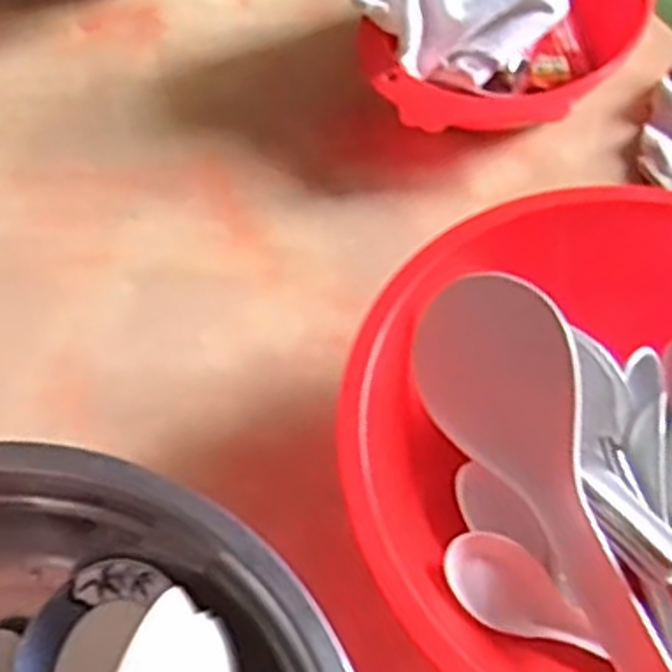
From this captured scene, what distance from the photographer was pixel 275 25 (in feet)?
1.993

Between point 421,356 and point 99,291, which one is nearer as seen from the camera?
point 421,356

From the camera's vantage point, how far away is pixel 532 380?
0.394 meters

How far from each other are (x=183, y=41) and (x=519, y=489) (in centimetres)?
35.7

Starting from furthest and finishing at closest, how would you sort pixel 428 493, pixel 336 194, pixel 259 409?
pixel 336 194 > pixel 259 409 > pixel 428 493

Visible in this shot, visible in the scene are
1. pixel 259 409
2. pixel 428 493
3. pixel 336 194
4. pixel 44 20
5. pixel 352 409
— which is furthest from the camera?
pixel 44 20

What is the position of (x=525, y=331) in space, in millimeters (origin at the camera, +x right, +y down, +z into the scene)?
(76, -2, 398)

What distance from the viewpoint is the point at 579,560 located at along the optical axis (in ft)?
1.227

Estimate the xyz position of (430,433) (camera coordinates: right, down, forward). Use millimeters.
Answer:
(39, 40, 414)

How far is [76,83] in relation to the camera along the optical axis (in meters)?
0.577

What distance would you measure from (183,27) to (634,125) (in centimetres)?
27.7

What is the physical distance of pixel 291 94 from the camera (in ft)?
1.896

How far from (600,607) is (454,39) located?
0.321 meters

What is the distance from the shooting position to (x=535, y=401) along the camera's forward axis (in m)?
0.392

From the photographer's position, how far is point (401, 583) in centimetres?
33.8

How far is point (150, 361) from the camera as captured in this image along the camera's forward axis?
1.559 feet

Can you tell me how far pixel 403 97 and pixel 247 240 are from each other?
0.365 ft

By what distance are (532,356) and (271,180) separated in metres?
0.209

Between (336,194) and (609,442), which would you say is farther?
(336,194)

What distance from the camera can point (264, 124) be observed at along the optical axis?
0.569m

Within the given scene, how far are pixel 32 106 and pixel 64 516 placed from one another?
0.280 metres

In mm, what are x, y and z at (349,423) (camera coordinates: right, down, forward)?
(5, 32, 371)

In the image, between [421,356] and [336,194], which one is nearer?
[421,356]
